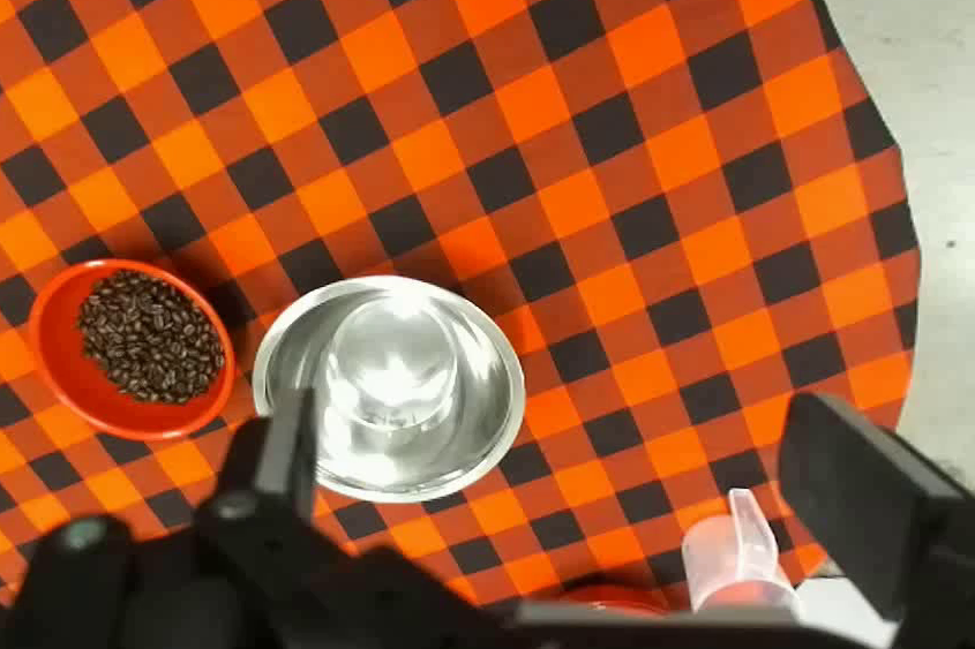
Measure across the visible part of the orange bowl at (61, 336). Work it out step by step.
Physical span ≈ 16.0 cm
Edge pixels: (54, 277), (212, 419)
Span in the image = √((212 − 54)² + (419 − 277)²) = 212 px
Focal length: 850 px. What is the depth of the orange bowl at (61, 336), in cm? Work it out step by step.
Distance = focal length × physical span / span in the image = 850 × 16.0 / 212 = 64.2 cm
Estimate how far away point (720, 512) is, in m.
0.73
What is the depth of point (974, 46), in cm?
103.9
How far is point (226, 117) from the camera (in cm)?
60.7
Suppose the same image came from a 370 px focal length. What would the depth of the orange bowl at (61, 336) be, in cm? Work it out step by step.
Distance = focal length × physical span / span in the image = 370 × 16.0 / 212 = 27.9 cm
